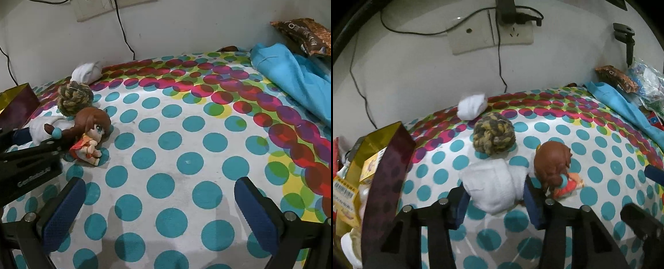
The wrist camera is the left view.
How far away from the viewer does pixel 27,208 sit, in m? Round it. 0.15 meters
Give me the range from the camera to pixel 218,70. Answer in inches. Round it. 10 inches
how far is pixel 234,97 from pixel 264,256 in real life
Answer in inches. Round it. 7 inches
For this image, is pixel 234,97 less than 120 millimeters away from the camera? no
